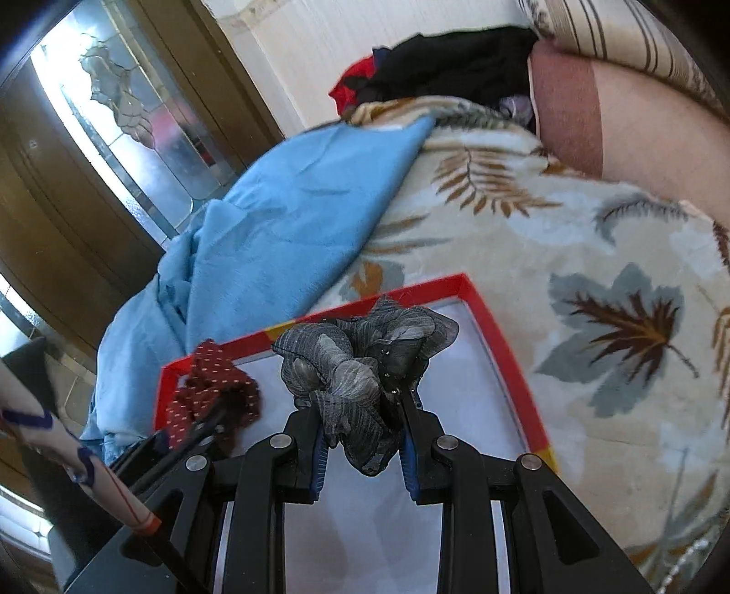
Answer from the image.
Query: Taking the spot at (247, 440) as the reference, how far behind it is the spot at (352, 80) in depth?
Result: 0.35 meters
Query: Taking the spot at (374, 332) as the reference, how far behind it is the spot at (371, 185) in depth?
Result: 0.18 meters
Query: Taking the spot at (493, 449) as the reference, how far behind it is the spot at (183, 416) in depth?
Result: 0.02 meters
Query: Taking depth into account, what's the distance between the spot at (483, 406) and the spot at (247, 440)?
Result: 0.16 meters
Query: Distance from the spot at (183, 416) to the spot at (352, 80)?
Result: 0.76 meters
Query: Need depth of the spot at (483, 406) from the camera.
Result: 0.15 meters
